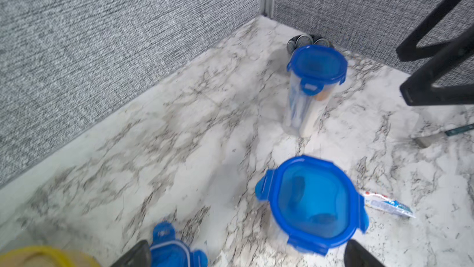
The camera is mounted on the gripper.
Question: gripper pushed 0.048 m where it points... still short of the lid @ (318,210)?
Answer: Yes.

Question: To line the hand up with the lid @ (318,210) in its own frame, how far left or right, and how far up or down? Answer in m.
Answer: 0.070 right / 0.048 down

